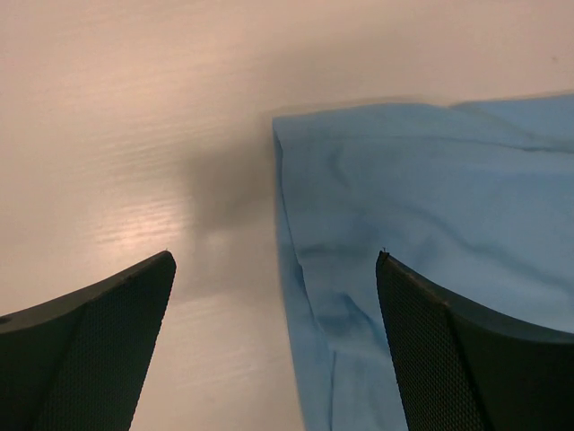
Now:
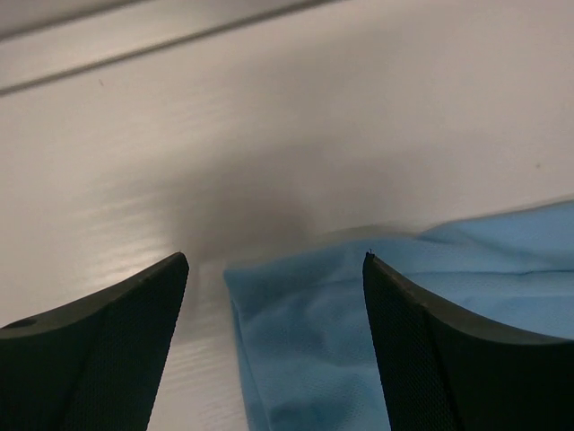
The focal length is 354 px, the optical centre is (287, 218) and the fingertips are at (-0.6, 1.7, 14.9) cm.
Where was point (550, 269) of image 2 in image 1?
[556, 151]
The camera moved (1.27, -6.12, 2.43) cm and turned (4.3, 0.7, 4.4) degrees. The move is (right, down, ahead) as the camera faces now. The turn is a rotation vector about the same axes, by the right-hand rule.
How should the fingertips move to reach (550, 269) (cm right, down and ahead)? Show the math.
Match in image 1: (556, 151)
Lens distortion: small
With the camera's turn undone = (556, 151) rotated by (-4.3, -0.7, -4.4) degrees = (541, 159)
Disparity in y = 159 - 269 = -110 px
Pixels from centre = 159 - 218 = -59 px
Depth = (focal length · move down - pixels from centre · move ahead) / disparity = (354 · (-6.12) - (-59) · 2.43) / (-110) = (-2166.48 - (-143.37)) / (-110) = -2023.11 / (-110) = 18.4 cm
Right of the camera ≈ 13.9 cm
Down from the camera ≈ 2.7 cm
Offset = (right, down, depth) - fingertips = (13.9, 2.7, 18.4) - (-0.6, 1.7, 14.9) = (14.5, 1.0, 3.5) cm
Between the fingers? no
